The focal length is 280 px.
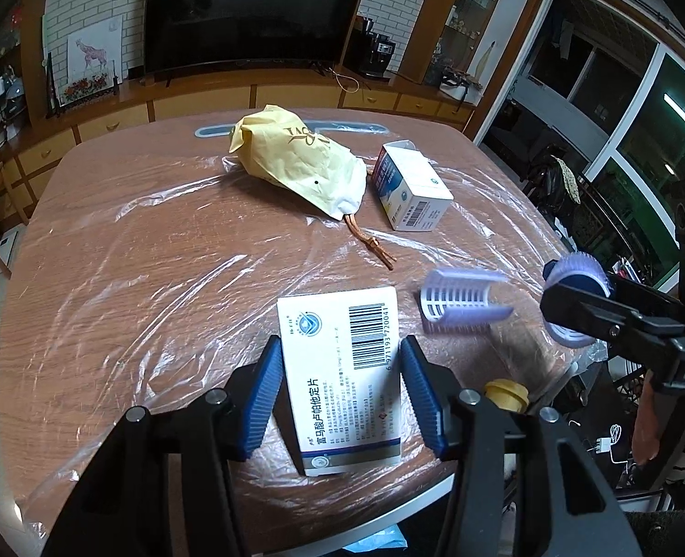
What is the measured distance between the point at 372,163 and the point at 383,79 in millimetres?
1859

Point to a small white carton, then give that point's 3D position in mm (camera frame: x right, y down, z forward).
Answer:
(413, 186), at (58, -75, 217)

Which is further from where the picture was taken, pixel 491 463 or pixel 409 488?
pixel 409 488

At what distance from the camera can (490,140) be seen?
8.425 ft

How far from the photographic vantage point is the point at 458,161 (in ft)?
1.25

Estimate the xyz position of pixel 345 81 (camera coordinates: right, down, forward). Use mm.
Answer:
(19, -1255, 1480)

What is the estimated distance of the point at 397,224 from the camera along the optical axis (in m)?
0.24

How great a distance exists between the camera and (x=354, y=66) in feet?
5.15

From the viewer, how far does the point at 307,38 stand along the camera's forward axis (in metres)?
1.23

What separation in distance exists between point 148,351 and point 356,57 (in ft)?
6.94

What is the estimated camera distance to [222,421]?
0.07m

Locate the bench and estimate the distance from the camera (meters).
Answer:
[115,252], 0.163 meters

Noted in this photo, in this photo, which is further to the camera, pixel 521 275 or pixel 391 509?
pixel 521 275

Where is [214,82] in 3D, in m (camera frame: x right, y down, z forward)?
(-0.679, -1.037, 1.109)

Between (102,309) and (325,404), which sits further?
(102,309)

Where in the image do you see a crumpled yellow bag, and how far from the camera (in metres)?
(298,161), 0.199 metres

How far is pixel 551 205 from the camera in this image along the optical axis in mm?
1362

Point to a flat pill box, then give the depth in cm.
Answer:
(342, 367), 10.3 cm

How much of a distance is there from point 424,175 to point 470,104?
2.57 metres

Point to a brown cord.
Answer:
[371, 248]

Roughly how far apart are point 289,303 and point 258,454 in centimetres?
9.1

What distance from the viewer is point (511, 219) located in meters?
0.33
